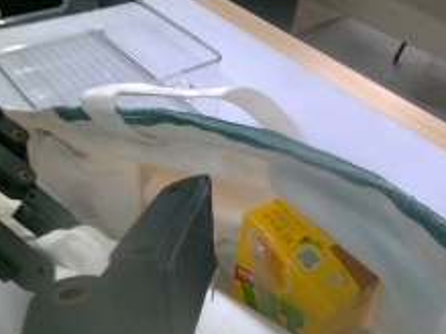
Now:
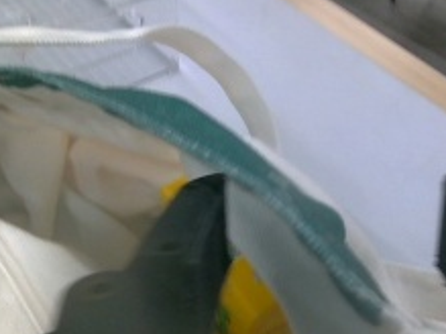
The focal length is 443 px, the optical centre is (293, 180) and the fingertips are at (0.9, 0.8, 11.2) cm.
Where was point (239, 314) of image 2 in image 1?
[317, 314]
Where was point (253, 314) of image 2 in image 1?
[331, 311]
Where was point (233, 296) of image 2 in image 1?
[312, 297]
